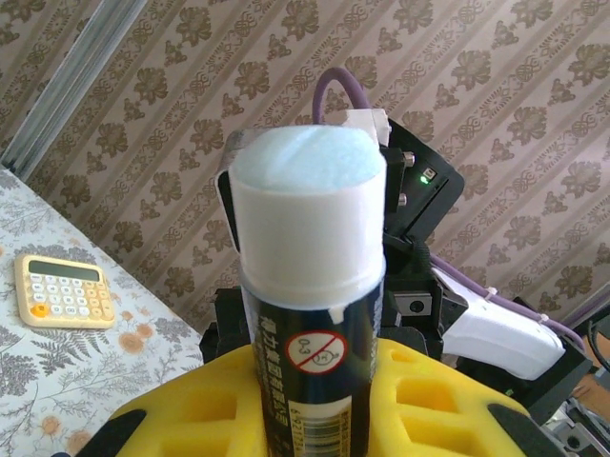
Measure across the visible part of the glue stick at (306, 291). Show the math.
True span ~ 2.3 cm
Edges: (242, 291), (381, 291)
Span in pixels = 381 - 242 = 139 px
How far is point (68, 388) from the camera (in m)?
0.46
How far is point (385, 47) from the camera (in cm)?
65.2
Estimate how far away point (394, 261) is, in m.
0.24
